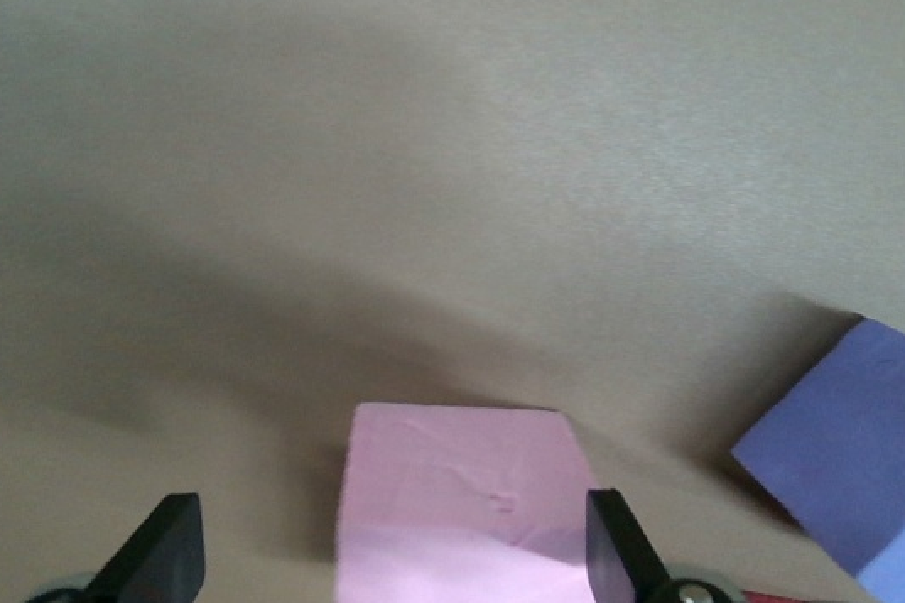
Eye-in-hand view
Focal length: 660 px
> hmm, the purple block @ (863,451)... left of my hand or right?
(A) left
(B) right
B
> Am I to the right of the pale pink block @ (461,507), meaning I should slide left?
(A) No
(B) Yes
A
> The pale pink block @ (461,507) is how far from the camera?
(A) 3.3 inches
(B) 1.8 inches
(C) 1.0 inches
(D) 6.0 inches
D
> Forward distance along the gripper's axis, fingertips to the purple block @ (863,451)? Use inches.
0.3 inches
